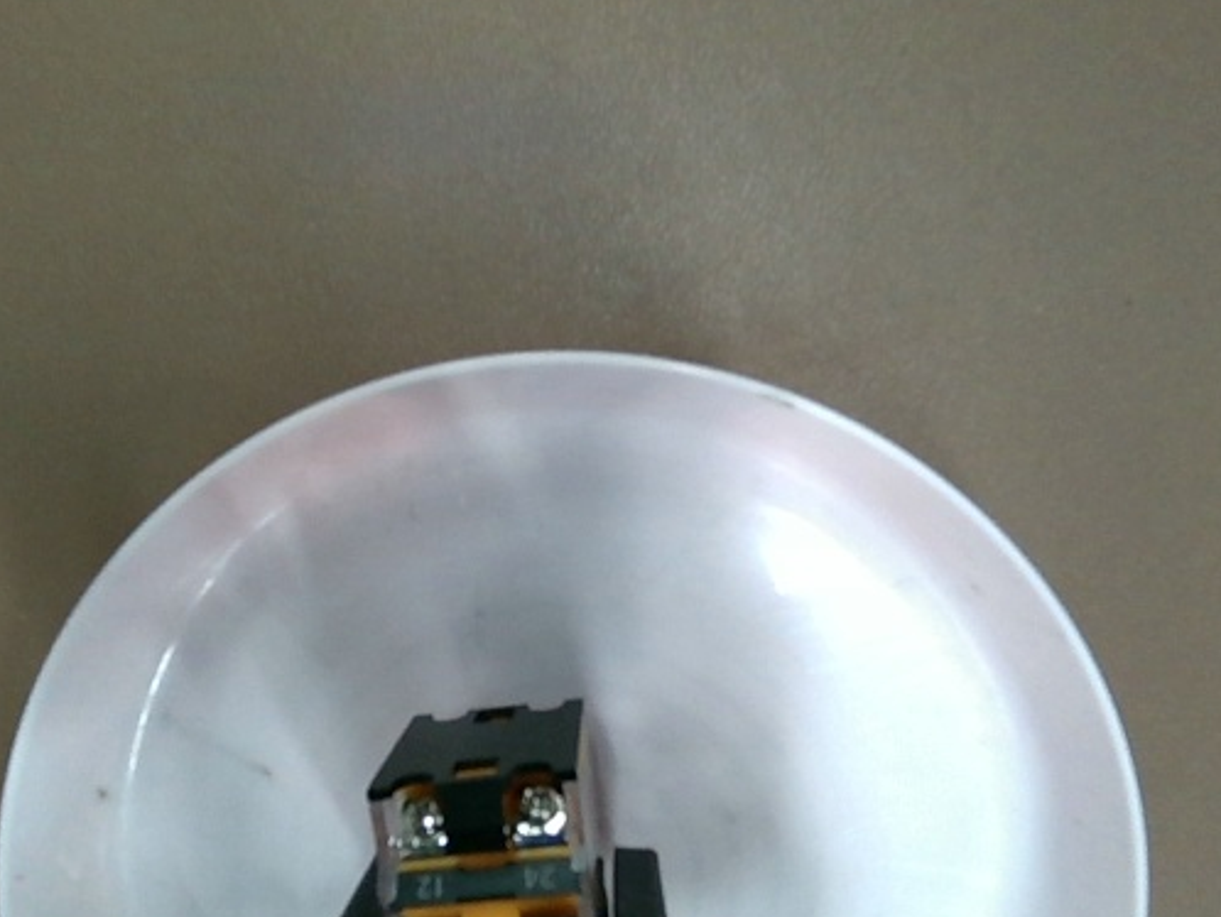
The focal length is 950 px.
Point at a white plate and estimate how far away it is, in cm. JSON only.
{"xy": [854, 709], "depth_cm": 15.8}
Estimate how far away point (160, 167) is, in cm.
14.9
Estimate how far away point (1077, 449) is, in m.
0.156
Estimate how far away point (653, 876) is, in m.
0.145
